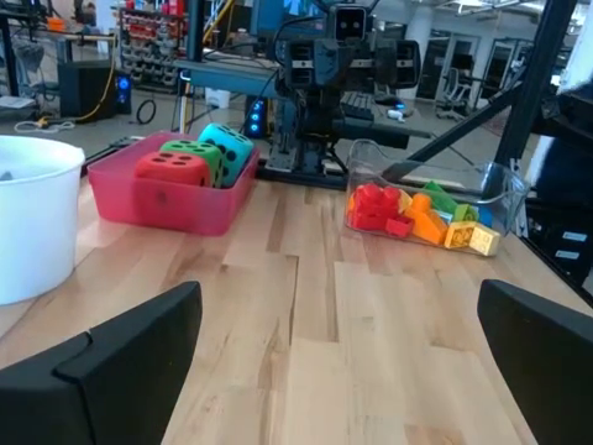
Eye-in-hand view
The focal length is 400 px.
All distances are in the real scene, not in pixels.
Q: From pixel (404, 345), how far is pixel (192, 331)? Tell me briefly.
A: About 31cm, straight-line.
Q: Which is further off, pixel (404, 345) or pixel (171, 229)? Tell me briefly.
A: Pixel (171, 229) sits farther back.
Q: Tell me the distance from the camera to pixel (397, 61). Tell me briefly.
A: That's 55cm.
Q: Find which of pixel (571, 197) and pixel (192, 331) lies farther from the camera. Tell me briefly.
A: That would be pixel (571, 197).
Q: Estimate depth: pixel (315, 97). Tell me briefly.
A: Pixel (315, 97) sits about 68cm away.
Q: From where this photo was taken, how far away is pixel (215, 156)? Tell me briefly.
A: I'd say 60cm.
